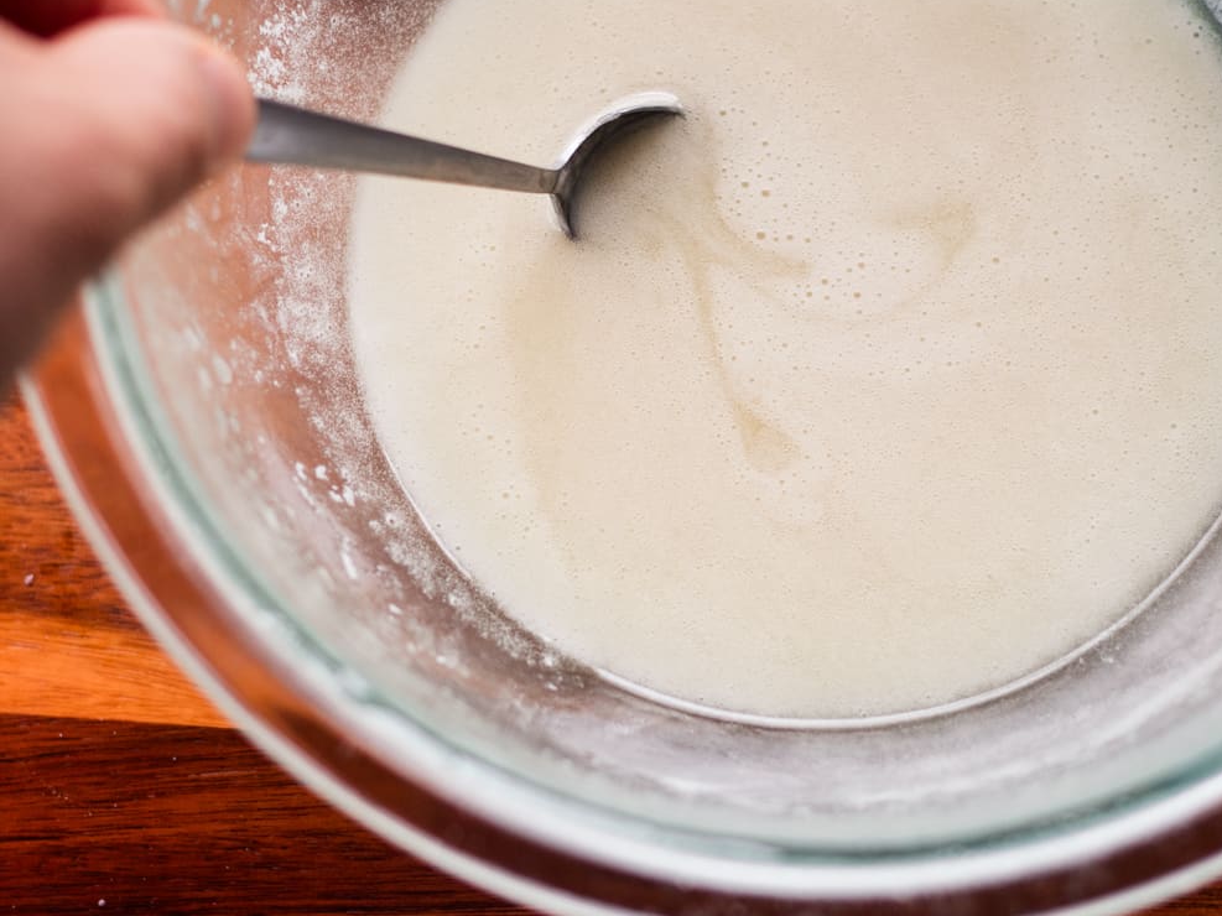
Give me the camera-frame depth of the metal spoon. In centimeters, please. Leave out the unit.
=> 38.2
